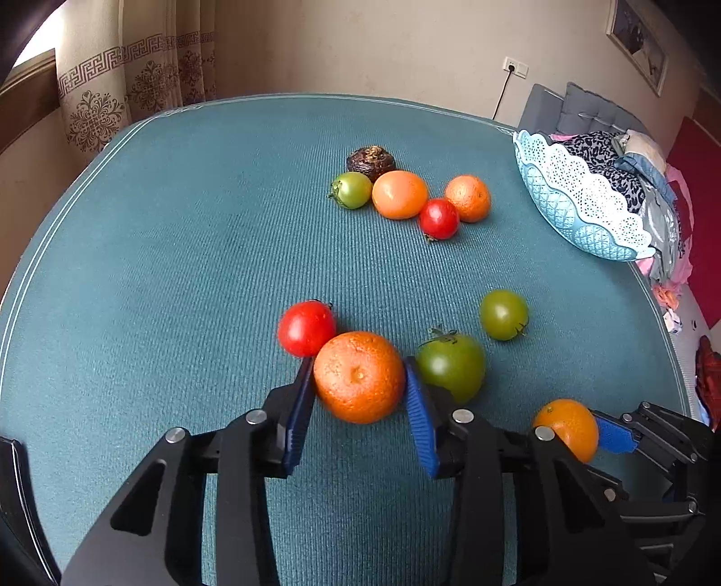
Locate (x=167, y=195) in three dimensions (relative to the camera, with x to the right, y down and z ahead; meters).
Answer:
(-0.160, -0.085, 0.184)

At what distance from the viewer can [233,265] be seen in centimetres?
15.5

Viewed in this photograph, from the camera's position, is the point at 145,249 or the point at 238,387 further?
the point at 145,249

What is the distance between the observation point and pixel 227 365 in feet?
0.401

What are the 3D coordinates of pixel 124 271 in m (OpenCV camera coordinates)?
(-0.158, -0.017, 0.139)

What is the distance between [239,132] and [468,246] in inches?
10.78

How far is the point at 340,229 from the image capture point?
0.184 meters

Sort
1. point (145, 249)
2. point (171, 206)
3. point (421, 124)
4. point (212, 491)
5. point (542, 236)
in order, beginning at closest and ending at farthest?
point (212, 491) < point (145, 249) < point (171, 206) < point (542, 236) < point (421, 124)

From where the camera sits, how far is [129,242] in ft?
0.499

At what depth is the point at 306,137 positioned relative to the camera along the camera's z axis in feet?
0.863

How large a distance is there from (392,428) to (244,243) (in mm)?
139

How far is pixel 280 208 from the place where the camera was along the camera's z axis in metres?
0.189

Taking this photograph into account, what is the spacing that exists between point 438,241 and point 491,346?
0.084 meters

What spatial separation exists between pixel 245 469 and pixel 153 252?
16.4 cm

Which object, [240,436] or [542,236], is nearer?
[240,436]

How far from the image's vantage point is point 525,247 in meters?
0.209

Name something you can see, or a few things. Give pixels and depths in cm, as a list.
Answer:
- teal table (180, 252): 15.4 cm
- dark brown fruit (371, 160): 21.0 cm
- big green tomato (450, 367): 10.8 cm
- rough orange tangerine (359, 376): 10.2 cm
- orange fruit (399, 194): 18.1 cm
- red tomato (438, 218): 17.6 cm

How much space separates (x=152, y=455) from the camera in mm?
53
